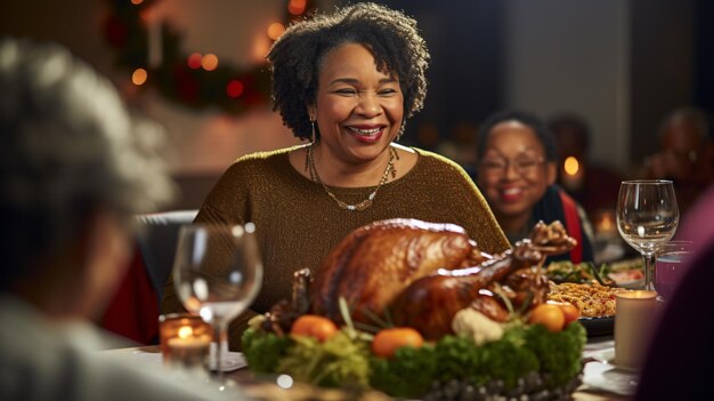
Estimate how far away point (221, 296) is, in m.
1.92
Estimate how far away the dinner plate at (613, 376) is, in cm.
212.4
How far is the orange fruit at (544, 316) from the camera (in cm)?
201.2
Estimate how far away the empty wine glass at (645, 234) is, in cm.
232.5
